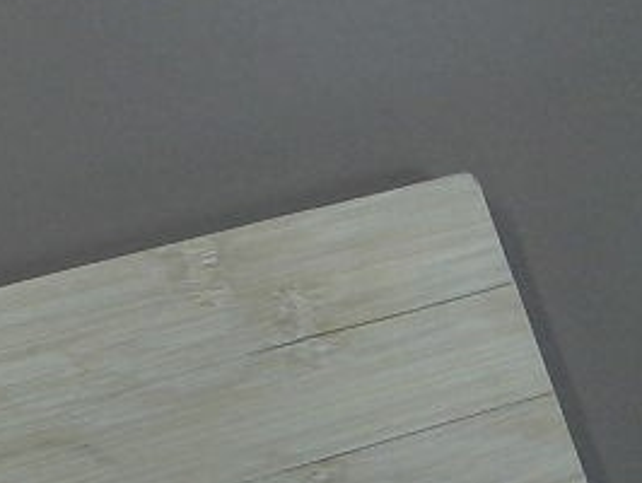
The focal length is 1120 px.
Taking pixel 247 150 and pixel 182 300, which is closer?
pixel 182 300

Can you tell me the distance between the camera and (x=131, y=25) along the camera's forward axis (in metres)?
0.326

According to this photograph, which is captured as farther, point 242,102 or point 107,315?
point 242,102

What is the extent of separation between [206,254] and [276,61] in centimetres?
6.9

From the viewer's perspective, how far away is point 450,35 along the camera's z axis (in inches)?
13.96

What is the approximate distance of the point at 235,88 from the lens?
1.086ft

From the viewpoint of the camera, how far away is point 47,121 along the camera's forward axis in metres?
0.312

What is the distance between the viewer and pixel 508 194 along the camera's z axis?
348 millimetres

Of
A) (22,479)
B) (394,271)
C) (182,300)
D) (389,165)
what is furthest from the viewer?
(389,165)

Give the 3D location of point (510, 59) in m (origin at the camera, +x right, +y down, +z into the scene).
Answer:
(0.058, -0.057, 0.358)

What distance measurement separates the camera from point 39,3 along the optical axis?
0.319 metres

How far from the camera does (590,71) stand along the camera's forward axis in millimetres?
365

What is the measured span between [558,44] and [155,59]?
12.8 centimetres

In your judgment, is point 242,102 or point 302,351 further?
point 242,102

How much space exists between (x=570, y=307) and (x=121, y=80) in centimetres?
14.7

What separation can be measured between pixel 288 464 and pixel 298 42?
0.410 feet

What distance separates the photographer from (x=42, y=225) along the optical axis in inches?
12.02

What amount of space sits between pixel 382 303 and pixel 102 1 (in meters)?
0.120

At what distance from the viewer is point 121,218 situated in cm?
31.3

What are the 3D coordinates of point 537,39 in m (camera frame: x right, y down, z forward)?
(0.067, -0.063, 0.363)

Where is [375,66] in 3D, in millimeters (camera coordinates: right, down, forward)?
(16, -53, 345)

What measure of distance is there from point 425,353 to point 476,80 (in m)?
0.090

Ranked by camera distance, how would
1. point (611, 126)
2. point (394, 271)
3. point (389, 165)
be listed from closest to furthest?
1. point (394, 271)
2. point (389, 165)
3. point (611, 126)
